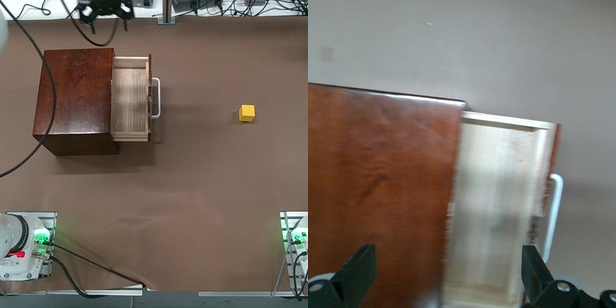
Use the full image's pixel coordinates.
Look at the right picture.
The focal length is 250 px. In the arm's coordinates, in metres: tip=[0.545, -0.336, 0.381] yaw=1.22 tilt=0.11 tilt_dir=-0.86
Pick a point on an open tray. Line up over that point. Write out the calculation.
Open tray: pixel (498, 205)
Going straight down, the gripper lands at: (466, 164)
Offset right in the image ≈ 0.054 m
Offset up in the image ≈ -0.074 m
Image right, in the arm's axes = (cos(yaw), sin(yaw)) = (cos(1.22), sin(1.22)) = (0.344, 0.939)
Image up, in the arm's axes = (-sin(yaw), cos(yaw)) = (-0.939, 0.344)
Move = offset right × image right + offset up × image up = 0.054 × (0.344, 0.939) + (-0.074) × (-0.939, 0.344) = (0.088, 0.025) m
Target = tip + move = (0.545, -0.336) + (0.088, 0.025) = (0.633, -0.311) m
Distance to move = √(0.088² + 0.025²) = 0.091 m
Already lined up (within 0.02 m)? 0.091 ≥ 0.02, so no
